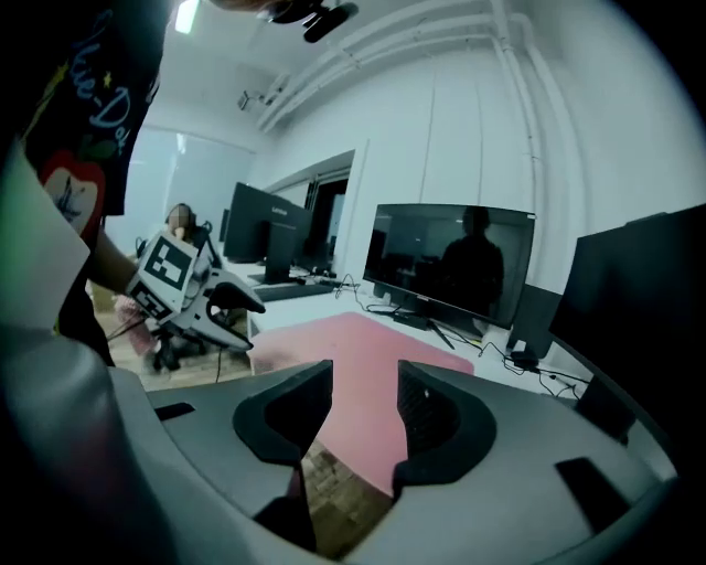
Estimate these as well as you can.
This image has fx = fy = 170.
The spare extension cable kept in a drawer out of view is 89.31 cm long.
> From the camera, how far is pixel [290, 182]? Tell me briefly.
Estimated at 201.2 centimeters.
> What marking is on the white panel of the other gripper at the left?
A black-and-white square marker
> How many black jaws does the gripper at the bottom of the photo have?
Two jaws
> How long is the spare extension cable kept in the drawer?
The spare extension cable is 89.31 cm long.
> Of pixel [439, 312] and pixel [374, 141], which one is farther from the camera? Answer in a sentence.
Pixel [374, 141] lies farther out.
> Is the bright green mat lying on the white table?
The mat on the white table is pink, not green.
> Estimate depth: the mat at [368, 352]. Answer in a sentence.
Its depth is about 38.4 centimeters.
